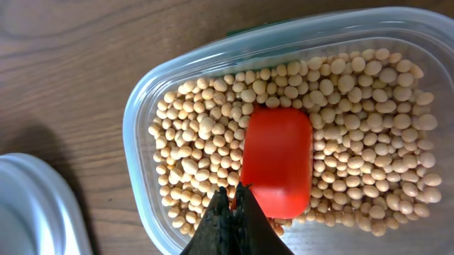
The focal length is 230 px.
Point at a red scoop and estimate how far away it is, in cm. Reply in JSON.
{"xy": [277, 159], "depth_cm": 10.6}
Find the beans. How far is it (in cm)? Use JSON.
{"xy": [354, 92], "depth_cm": 11.0}
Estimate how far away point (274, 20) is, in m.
0.16
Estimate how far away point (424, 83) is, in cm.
9.8
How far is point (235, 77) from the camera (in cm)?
12.3
